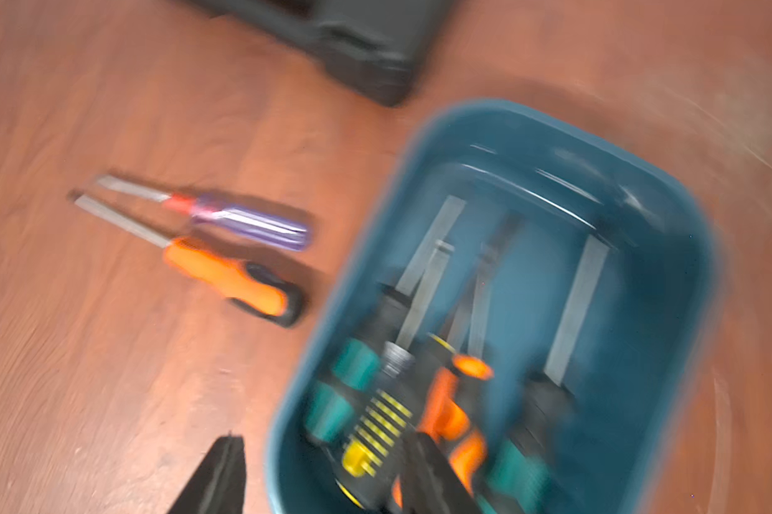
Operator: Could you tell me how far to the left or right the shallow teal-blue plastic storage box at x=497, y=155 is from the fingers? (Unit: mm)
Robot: 106 millimeters right
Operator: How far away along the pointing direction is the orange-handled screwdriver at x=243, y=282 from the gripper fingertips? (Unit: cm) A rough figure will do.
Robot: 16 centimeters
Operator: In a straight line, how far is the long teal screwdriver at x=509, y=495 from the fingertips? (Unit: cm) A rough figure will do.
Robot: 18 centimeters
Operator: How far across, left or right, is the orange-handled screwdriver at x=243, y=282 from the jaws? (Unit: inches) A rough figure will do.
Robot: 2 inches left
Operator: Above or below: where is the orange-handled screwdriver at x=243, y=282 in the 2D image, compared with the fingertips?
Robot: above
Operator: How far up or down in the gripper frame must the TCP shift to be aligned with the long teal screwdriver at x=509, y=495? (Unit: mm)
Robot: 134 millimeters down
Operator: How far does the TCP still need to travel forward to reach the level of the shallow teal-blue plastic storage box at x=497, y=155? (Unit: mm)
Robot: 202 millimeters
